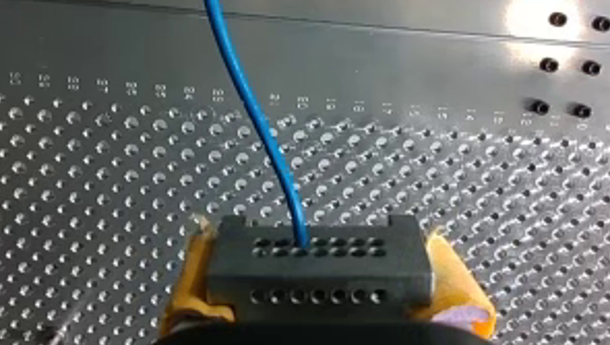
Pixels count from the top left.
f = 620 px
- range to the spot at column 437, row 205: 18.3 in
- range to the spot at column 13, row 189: 18.0 in
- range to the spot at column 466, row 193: 18.1 in
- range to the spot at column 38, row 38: 16.7 in
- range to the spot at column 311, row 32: 16.7 in
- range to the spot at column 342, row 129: 17.6 in
